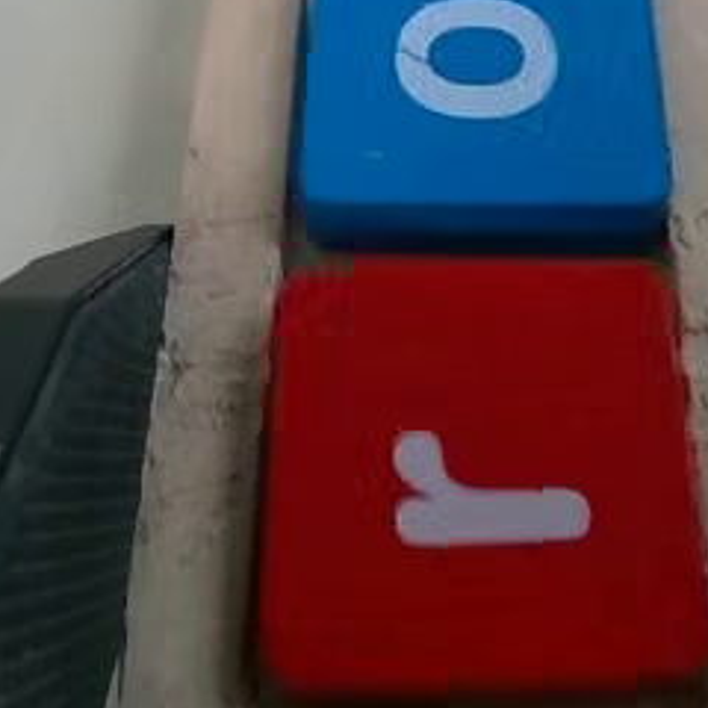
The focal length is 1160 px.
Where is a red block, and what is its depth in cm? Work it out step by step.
Position in the image: (485, 532)
Endpoints: (486, 261), (486, 694)
Span in the image = 694 - 261 = 433 px
Physical span ≈ 3.3 cm
Depth = focal length * physical span / span in the image = 1160 * 3.3 / 433 = 8.8 cm
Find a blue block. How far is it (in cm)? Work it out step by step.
Position in the image: (485, 104)
Endpoints: (305, 84), (659, 84)
Span in the image = 659 - 305 = 354 px
Physical span ≈ 3.1 cm
Depth = focal length * physical span / span in the image = 1160 * 3.1 / 354 = 10.2 cm
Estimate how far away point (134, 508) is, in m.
0.086
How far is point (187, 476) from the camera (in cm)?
8.9
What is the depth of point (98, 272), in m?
0.084
